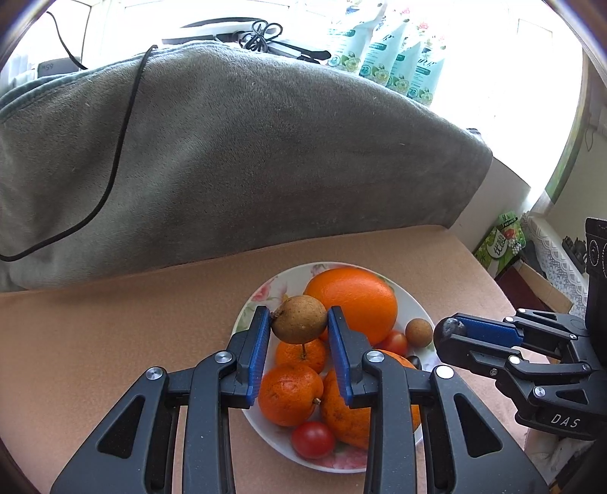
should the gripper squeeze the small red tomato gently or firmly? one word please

gently

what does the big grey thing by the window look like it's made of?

it looks like soft, plush fabric.

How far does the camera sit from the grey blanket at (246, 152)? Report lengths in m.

0.14 m.

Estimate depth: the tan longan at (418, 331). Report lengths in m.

0.17 m.

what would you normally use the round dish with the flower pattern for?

it's normally used for serving or holding food.

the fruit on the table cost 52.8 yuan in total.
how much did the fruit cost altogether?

the fruit cost 52.8 yuan altogether.

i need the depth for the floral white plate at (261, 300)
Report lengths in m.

0.18 m.

